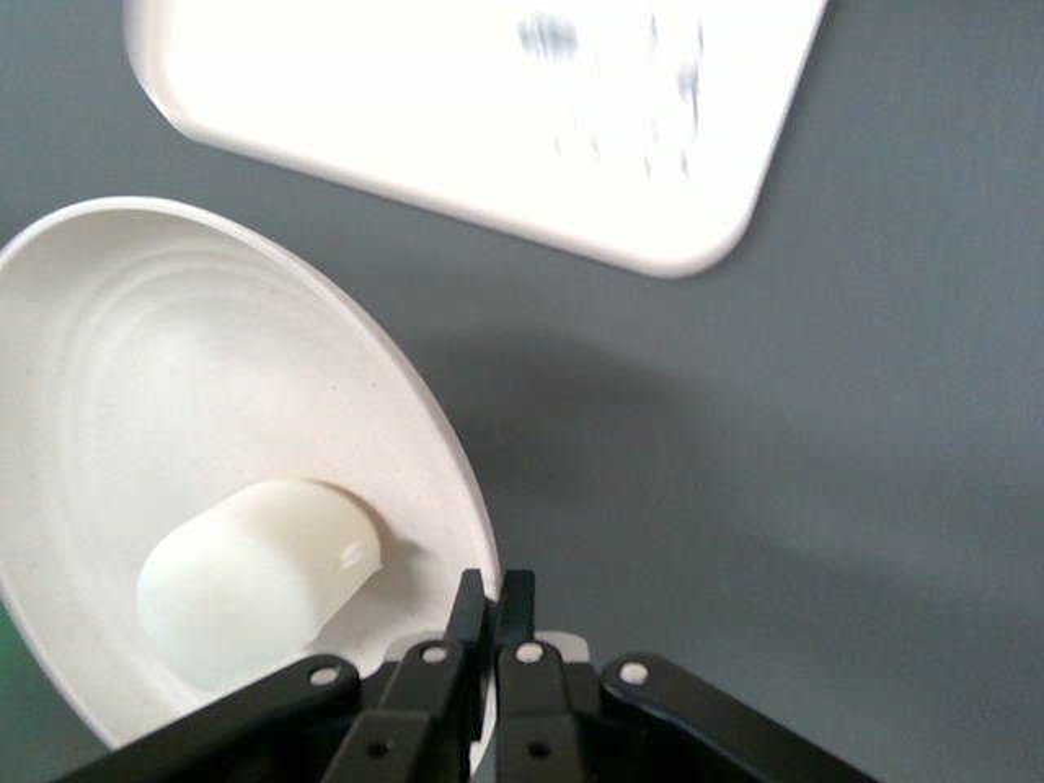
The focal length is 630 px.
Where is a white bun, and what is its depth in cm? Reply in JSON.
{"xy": [245, 588], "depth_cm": 16.0}
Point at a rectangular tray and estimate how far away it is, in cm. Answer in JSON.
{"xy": [473, 116], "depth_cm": 28.2}
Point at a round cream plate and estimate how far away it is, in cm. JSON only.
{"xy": [196, 376], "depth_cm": 17.4}
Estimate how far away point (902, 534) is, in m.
0.28
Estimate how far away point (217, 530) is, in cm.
16.4
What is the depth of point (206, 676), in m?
0.16
